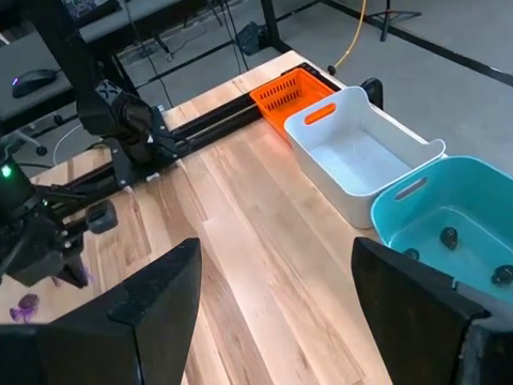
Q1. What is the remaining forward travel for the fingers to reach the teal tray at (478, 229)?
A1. 11 inches

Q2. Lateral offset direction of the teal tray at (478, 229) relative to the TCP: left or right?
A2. right

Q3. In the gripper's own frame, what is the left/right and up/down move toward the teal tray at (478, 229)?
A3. right 10 inches, down 5 inches

